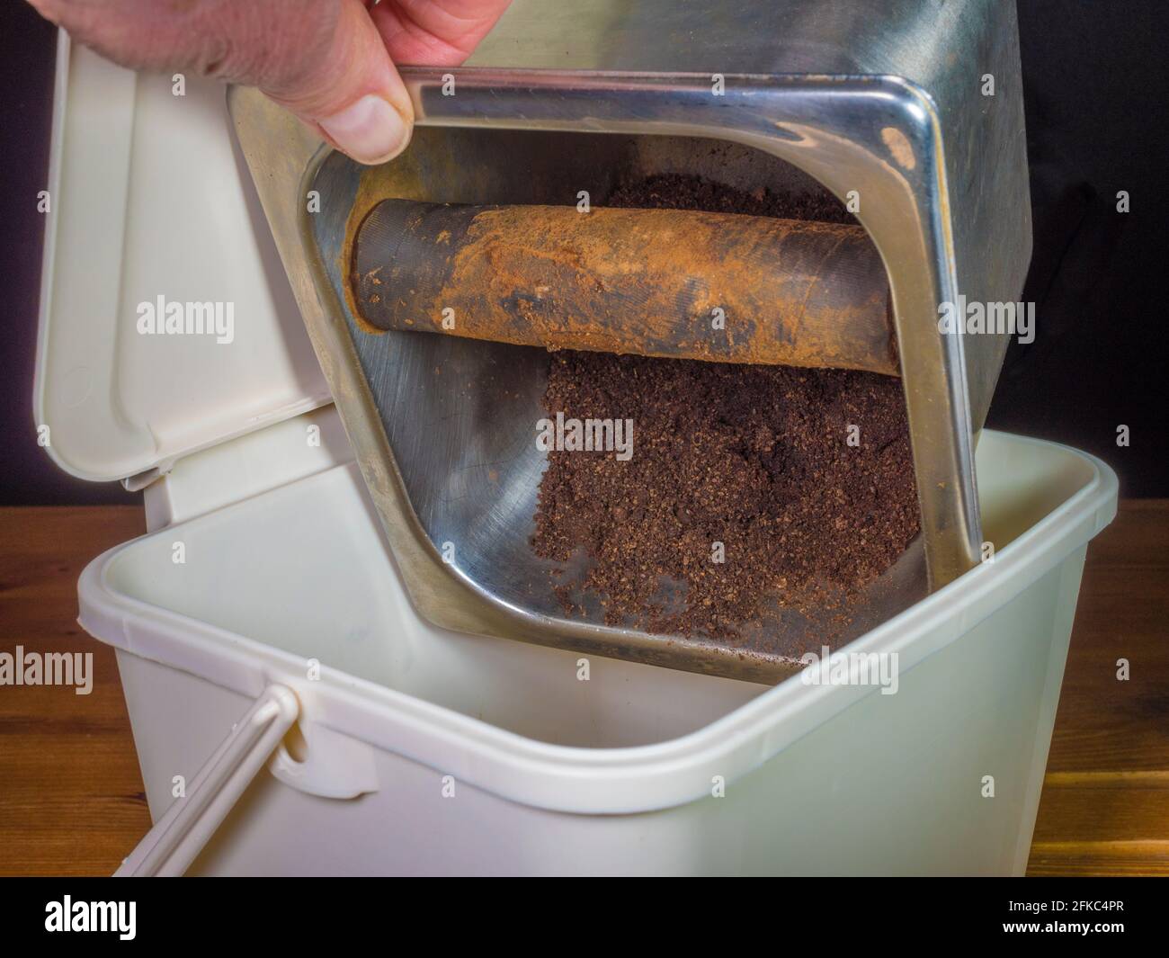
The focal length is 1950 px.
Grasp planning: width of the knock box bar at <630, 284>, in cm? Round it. 3cm
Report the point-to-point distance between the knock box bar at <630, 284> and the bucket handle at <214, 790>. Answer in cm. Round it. 15cm
